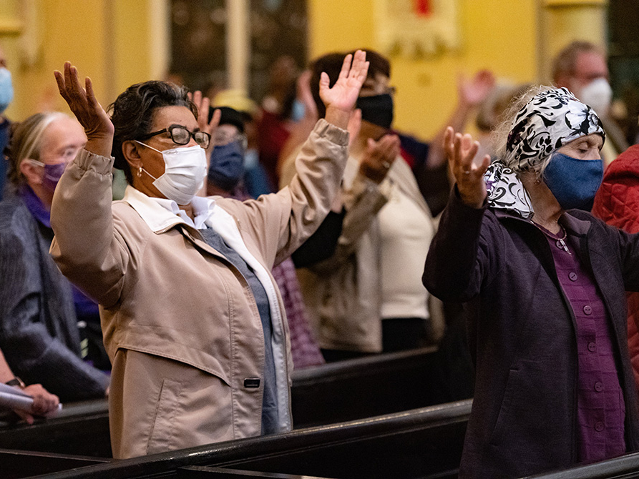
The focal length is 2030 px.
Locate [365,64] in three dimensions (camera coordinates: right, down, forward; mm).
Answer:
(151, -578, 6719)

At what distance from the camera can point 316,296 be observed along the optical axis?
8.80 metres

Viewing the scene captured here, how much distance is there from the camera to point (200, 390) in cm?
539

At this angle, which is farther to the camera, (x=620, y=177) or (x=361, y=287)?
(x=361, y=287)

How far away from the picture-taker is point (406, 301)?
886 cm

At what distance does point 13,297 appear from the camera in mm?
6878

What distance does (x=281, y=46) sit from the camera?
2006cm

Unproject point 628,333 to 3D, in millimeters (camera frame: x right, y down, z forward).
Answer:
(899, 274, 5915)

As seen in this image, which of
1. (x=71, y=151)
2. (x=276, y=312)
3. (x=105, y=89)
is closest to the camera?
(x=276, y=312)

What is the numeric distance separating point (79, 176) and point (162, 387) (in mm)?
843

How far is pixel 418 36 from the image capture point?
17829 millimetres

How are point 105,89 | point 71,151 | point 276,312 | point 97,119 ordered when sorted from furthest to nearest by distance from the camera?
point 105,89, point 71,151, point 276,312, point 97,119

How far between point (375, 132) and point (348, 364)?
129cm

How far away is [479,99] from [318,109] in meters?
4.26

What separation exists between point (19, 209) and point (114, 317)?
5.94 ft

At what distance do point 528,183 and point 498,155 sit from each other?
20 centimetres

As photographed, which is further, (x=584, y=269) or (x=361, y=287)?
(x=361, y=287)

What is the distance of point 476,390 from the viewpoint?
4988mm

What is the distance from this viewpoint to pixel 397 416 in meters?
6.29

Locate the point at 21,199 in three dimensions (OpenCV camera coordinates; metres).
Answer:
(-1.06, -0.14, 7.24)

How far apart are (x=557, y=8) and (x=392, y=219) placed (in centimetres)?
820

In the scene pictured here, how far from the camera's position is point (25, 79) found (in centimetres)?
2008
